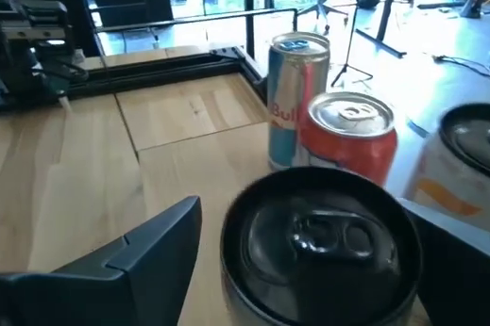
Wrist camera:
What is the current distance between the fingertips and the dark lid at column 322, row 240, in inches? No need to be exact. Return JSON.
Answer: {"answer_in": 1}
